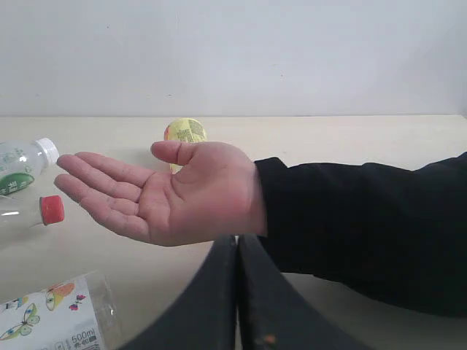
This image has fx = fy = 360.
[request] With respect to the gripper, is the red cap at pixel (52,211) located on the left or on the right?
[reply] Left, no doubt.
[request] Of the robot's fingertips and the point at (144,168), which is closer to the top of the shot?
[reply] The point at (144,168) is closer to the top edge than the robot's fingertips.
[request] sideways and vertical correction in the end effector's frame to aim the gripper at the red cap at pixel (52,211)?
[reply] It's 18.8cm left and 10.9cm down.
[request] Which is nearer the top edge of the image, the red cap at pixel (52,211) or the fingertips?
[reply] The red cap at pixel (52,211) is closer to the top edge than the fingertips.
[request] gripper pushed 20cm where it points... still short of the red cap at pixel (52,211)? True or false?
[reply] true
